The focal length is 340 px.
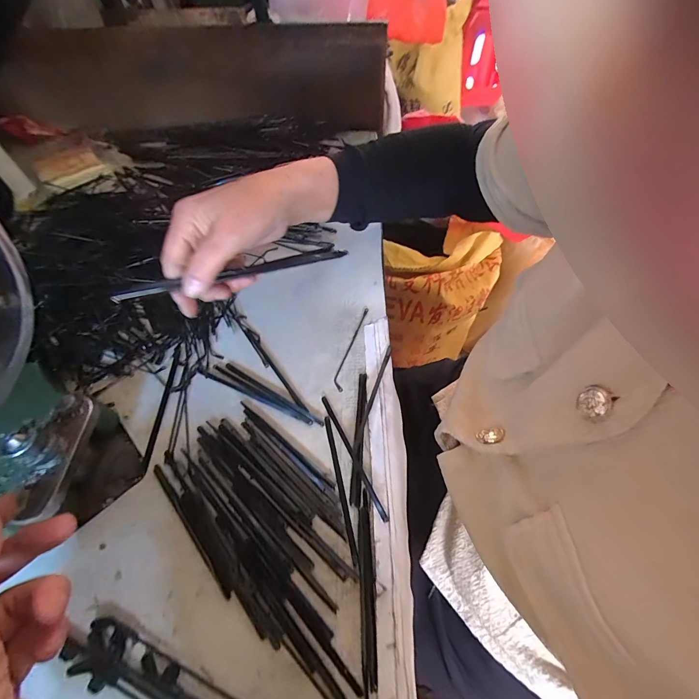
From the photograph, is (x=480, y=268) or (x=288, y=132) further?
(x=480, y=268)

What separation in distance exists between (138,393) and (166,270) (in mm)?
103

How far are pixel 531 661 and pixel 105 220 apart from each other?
0.560 meters

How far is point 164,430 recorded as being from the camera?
25.6 cm

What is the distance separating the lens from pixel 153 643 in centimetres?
18.9

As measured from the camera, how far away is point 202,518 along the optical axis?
221 mm

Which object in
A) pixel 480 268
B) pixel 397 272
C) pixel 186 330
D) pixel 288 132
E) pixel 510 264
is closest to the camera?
pixel 186 330

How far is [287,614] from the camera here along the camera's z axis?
194 mm

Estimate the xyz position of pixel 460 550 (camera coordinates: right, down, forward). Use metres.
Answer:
(0.095, 0.172, 0.288)

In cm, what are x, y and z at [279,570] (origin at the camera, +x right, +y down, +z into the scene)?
(-4.2, 13.5, 20.4)

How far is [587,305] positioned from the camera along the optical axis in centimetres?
17.8

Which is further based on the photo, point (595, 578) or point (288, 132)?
point (288, 132)

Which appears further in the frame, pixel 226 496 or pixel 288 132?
pixel 288 132

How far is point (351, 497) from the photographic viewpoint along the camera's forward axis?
0.228 metres

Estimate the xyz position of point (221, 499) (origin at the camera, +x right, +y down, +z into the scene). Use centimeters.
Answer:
(-8.6, 10.1, 22.7)

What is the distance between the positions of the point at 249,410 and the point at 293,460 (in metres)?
0.054

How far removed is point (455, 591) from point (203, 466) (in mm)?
243

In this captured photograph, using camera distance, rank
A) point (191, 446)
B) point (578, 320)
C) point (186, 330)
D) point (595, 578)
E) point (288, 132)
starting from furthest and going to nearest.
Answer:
point (288, 132) → point (186, 330) → point (191, 446) → point (578, 320) → point (595, 578)

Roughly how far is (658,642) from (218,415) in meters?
0.261

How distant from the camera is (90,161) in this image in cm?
44.3

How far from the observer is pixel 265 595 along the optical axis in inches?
7.76

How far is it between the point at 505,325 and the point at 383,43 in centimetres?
44.1

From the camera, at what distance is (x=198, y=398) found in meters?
0.270
